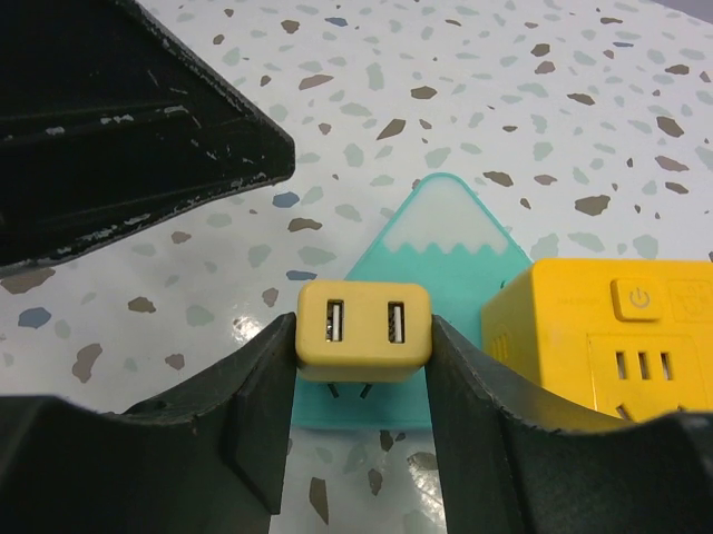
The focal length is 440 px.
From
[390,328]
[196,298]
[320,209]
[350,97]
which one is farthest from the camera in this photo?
[350,97]

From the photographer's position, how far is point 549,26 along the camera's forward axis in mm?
360

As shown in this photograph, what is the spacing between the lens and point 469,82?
0.321 m

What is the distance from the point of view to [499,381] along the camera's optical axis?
0.090 m

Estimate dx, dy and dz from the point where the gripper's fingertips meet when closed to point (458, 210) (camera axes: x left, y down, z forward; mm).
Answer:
(-44, -47, 52)

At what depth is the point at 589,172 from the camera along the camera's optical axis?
0.279 meters

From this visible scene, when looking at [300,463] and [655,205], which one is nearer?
[300,463]

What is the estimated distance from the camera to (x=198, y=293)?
23.0 cm

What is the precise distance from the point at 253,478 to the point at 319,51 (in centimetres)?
32.7

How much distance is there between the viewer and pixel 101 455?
4.4cm

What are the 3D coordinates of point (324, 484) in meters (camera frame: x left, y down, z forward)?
(0.017, 0.090, 0.186)

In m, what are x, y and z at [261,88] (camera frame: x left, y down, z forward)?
(0.075, -0.133, 0.313)

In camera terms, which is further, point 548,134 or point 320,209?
point 548,134

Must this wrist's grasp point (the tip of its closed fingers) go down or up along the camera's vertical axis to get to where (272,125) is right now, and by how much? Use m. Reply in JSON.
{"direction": "up", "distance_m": 0.058}

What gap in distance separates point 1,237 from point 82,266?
0.176 meters

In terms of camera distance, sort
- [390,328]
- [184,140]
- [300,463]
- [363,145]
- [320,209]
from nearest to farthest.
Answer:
[184,140] → [390,328] → [300,463] → [320,209] → [363,145]

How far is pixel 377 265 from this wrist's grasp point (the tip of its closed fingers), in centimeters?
4.8

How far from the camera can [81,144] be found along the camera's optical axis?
8.7 cm

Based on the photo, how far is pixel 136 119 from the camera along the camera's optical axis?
0.305 feet

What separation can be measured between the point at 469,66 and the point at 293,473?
11.96 inches

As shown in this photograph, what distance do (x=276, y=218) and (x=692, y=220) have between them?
0.817 ft

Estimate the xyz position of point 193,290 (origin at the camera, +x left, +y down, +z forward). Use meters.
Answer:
(0.091, 0.009, 0.231)

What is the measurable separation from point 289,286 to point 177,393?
0.496ft

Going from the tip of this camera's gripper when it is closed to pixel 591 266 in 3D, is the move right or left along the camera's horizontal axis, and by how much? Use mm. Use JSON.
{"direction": "right", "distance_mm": 68}

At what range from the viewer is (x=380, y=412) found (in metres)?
0.174

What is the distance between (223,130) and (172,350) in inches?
5.55

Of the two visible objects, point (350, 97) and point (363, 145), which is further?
point (350, 97)
